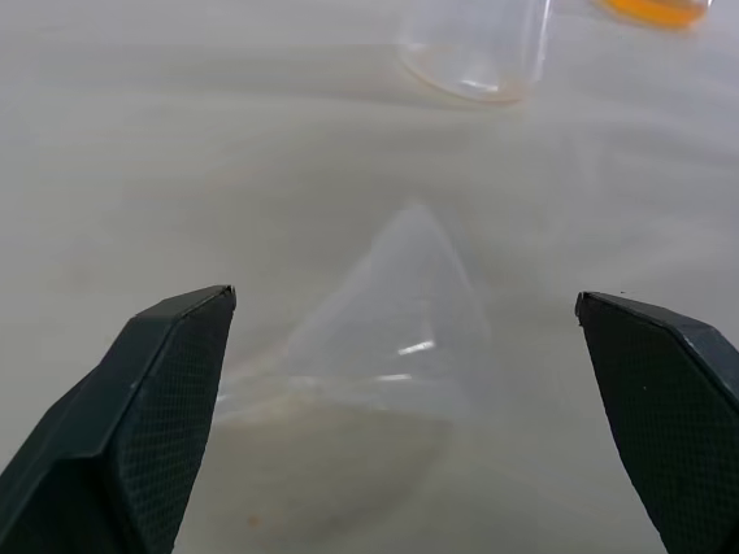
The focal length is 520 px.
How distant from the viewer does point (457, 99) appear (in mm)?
276

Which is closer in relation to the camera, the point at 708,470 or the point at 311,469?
the point at 708,470

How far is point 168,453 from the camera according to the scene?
6.8 centimetres

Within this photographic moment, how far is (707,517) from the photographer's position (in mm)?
64

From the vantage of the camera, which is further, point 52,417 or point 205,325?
point 205,325

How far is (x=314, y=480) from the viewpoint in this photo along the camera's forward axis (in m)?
0.12

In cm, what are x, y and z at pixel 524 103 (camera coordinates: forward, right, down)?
(28.3, 8.6, -9.7)

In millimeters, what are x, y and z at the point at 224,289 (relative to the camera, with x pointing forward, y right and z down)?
(95, -27, 2)

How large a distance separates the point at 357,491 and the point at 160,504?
2.60 inches

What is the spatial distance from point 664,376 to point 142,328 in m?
0.08

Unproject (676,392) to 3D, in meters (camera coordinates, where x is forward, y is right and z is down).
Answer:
(0.071, 0.043, 0.016)

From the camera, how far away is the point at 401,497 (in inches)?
4.87

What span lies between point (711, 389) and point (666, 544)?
0.95 inches

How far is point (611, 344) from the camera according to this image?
0.09 metres

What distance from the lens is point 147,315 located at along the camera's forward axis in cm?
7.6

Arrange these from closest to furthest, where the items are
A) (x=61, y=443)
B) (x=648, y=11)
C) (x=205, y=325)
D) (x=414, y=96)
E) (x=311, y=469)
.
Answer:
(x=61, y=443) → (x=205, y=325) → (x=311, y=469) → (x=414, y=96) → (x=648, y=11)

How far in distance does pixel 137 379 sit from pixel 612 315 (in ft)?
0.25

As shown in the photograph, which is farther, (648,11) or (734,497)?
(648,11)

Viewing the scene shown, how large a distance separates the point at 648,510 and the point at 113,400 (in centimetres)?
7.6

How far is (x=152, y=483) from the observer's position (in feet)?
0.21

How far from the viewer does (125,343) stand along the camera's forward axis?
69 mm

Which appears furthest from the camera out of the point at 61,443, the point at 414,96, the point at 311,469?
the point at 414,96
